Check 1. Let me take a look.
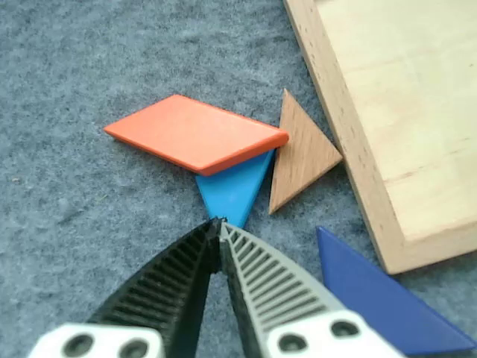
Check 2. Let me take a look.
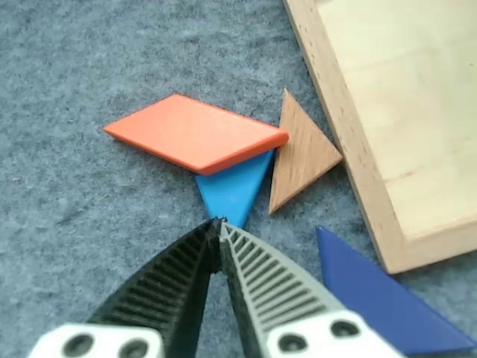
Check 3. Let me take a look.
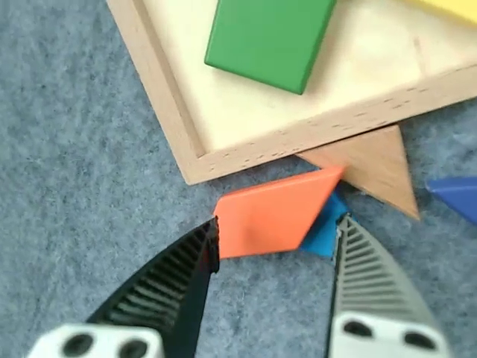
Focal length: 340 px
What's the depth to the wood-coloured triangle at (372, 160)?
Looks like 4.4 inches.

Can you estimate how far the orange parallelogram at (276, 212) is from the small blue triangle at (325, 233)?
0.8 inches

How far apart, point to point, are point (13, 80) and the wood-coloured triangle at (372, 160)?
The distance is about 6.0 inches.

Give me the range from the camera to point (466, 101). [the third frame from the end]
Somewhere near 4.7 inches.

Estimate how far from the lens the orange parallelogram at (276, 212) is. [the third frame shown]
Its depth is about 4.7 inches.

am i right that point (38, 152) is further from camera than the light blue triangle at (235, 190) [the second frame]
Yes.

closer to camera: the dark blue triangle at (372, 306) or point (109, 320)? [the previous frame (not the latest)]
Should be point (109, 320).

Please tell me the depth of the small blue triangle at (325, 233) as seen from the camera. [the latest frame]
4.9 inches.

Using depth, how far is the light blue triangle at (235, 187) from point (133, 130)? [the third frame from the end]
That's roughly 1.8 inches.

